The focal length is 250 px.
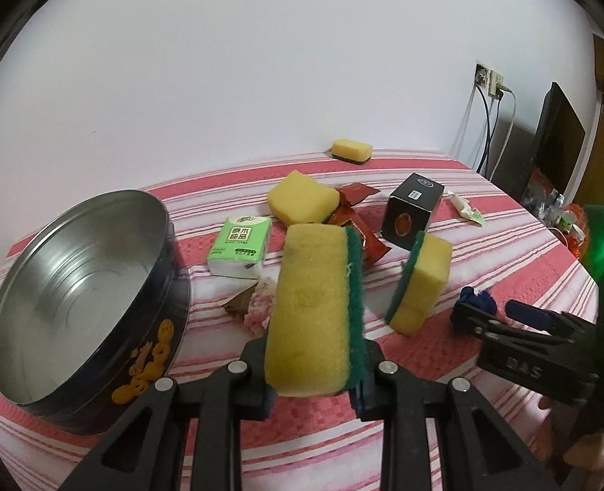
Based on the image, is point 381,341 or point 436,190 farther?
point 436,190

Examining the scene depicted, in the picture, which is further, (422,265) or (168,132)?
(168,132)

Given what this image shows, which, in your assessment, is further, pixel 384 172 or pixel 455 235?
pixel 384 172

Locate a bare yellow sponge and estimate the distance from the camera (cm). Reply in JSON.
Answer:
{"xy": [302, 197], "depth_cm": 25.7}

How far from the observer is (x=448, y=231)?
282 millimetres

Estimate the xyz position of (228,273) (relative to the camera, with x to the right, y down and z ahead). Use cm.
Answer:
(-6.5, 2.4, 21.1)

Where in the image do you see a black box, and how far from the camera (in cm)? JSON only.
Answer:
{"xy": [412, 211], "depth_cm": 22.6}

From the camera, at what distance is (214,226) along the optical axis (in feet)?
0.918

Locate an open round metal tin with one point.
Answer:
(87,301)

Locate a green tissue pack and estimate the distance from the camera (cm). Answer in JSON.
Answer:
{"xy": [239, 247], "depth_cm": 21.1}

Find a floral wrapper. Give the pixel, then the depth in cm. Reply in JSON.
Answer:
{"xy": [255, 305], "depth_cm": 17.5}

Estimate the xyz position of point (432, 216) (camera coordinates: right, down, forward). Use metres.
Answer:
(0.134, -0.031, 0.231)

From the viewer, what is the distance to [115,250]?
22.9cm

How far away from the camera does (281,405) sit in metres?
0.136

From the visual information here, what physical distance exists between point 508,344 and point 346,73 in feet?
1.508

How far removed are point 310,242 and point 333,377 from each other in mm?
47

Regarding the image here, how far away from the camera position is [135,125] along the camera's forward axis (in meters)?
0.296

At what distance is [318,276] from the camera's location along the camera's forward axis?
8.0 cm

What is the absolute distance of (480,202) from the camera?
0.352 m

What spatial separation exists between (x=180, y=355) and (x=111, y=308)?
0.320 ft

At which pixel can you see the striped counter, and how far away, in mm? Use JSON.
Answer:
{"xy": [444, 355], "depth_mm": 158}

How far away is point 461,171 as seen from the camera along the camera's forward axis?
1.498ft
